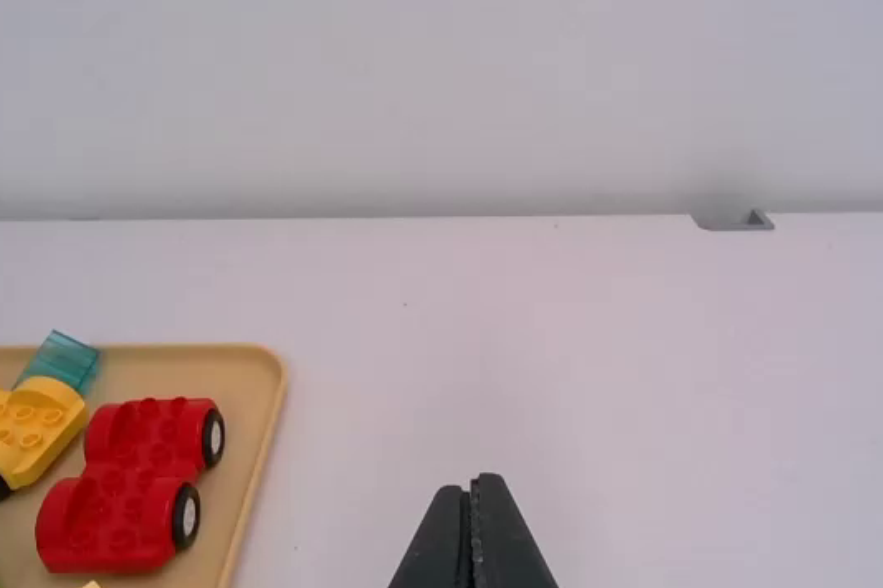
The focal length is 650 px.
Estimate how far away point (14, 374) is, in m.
0.381
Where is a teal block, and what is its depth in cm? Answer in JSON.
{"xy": [65, 359], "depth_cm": 37.2}
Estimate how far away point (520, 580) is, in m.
0.064
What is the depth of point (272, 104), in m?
0.536
